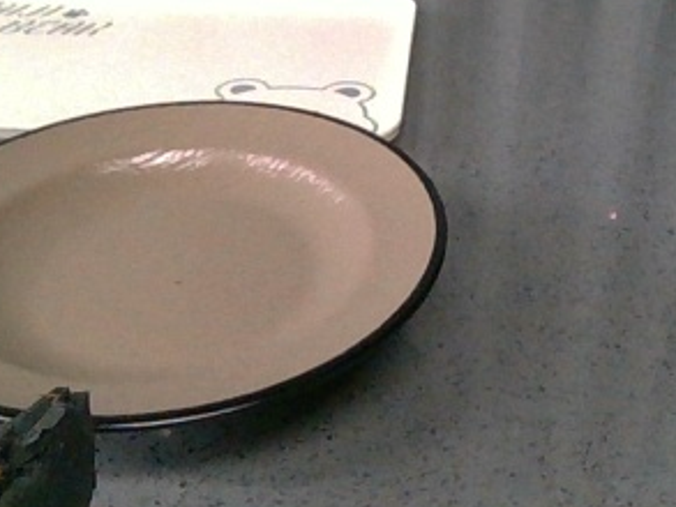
depth reading for the tray at [104, 51] = 0.64 m
camera-to-plate at [153, 259] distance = 0.39 m
the surface at [340, 233] vs the surface at [342, 314] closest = the surface at [342, 314]
the surface at [670, 293] distance to camera = 0.40 m
